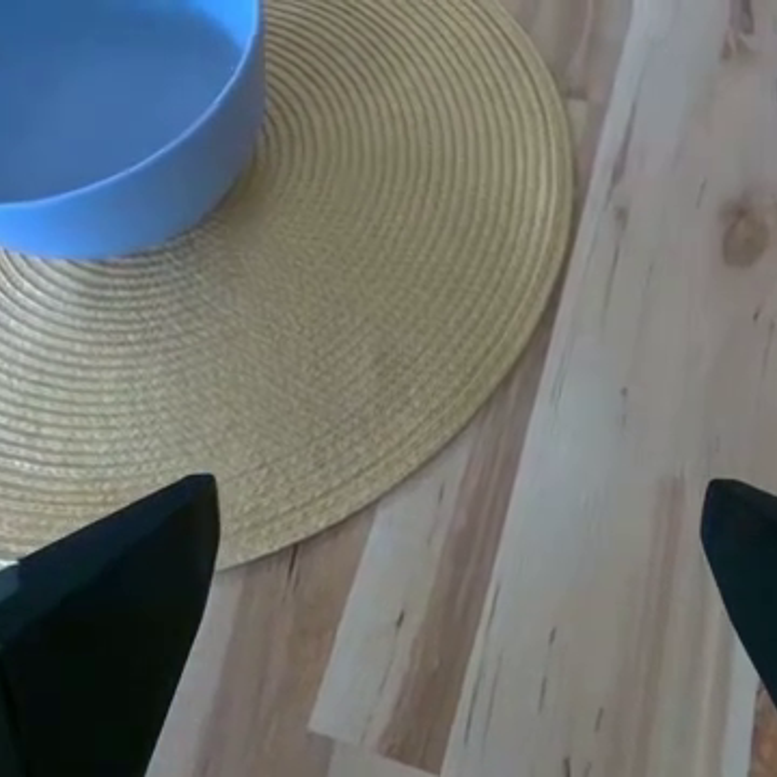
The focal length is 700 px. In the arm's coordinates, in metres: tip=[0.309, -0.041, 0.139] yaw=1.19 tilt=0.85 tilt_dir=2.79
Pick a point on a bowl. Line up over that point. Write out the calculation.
Bowl: pixel (52, 117)
Spot straight below the gripper: (454, 656)
Error right in the image ~ -0.172 m
Error up in the image ~ 0.219 m
Image right, in the arm's axes = (cos(yaw), sin(yaw)) = (cos(1.19), sin(1.19)) = (0.372, 0.928)
Image up, in the arm's axes = (-sin(yaw), cos(yaw)) = (-0.928, 0.372)
Move = error right * image right + error up * image up = -0.172 * (0.372, 0.928) + 0.219 * (-0.928, 0.372) = (-0.267, -0.078) m
New position = tip + move = (0.309, -0.041) + (-0.267, -0.078) = (0.042, -0.119) m
Distance to move = sqrt((-0.267)**2 + (-0.078)**2) = 0.278 m
Lined up already (within 0.02 m)? 0.278 >= 0.02, so no
